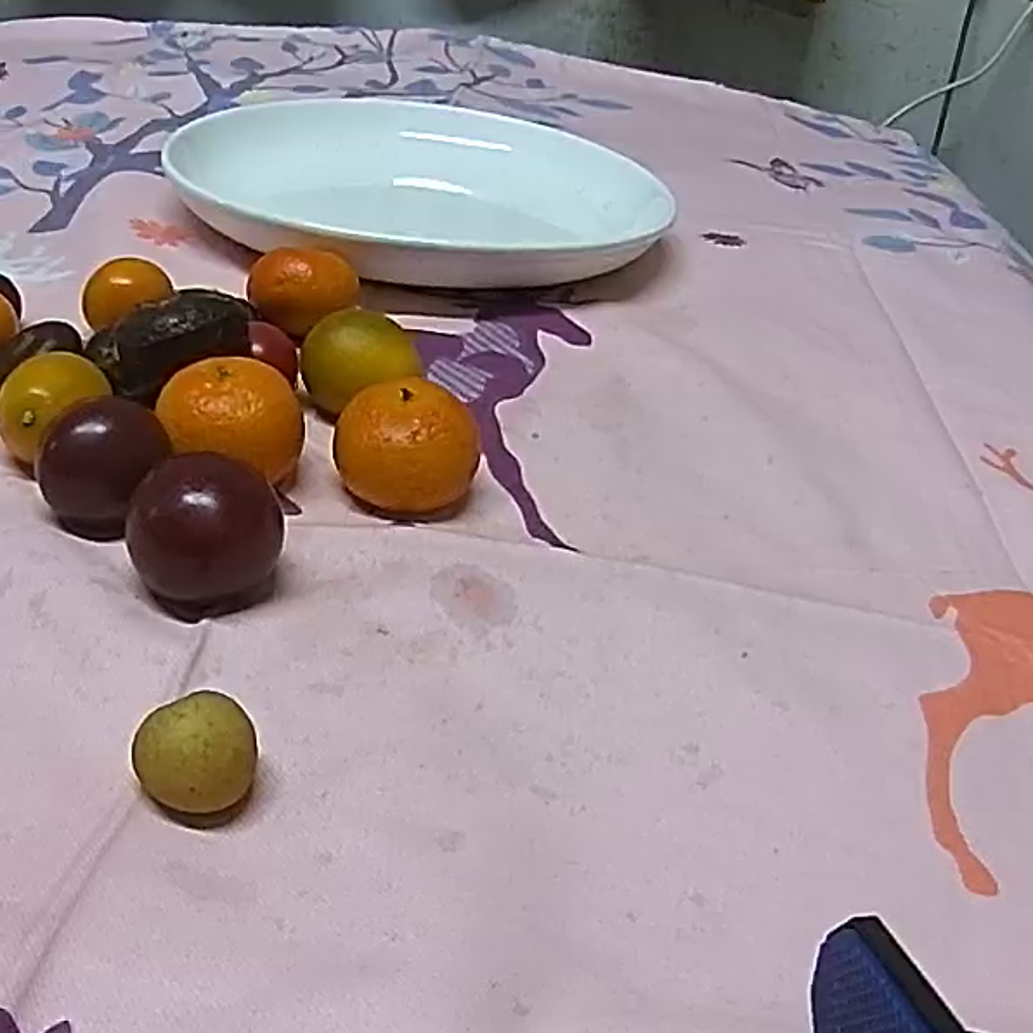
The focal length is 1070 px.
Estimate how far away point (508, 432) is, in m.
0.364
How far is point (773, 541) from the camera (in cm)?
32.4
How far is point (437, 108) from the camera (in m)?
0.593
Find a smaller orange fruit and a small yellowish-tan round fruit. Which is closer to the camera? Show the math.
Smaller orange fruit: pixel (406, 442), depth ≈ 30.8 cm
Small yellowish-tan round fruit: pixel (194, 754), depth ≈ 21.8 cm
Depths: 21.8 < 30.8
Closer to the camera: small yellowish-tan round fruit
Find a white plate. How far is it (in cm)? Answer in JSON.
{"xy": [427, 191], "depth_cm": 55.3}
